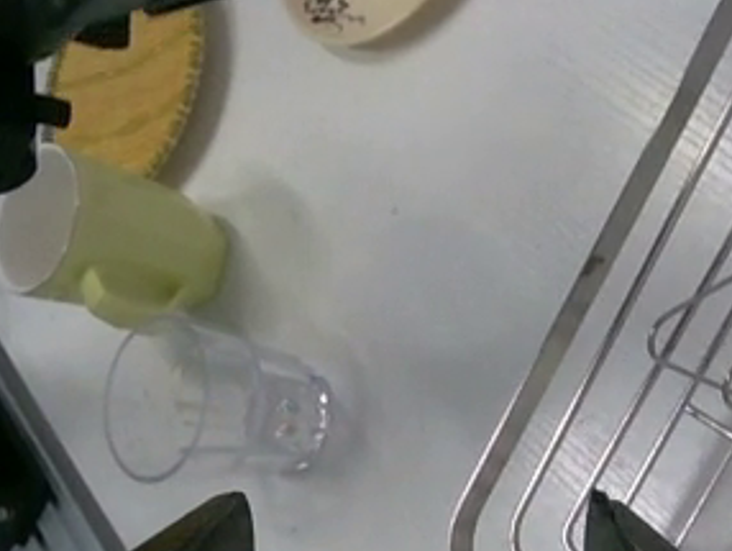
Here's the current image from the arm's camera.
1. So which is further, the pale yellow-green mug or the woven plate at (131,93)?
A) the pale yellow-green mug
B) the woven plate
B
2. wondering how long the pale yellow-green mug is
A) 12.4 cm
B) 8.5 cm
A
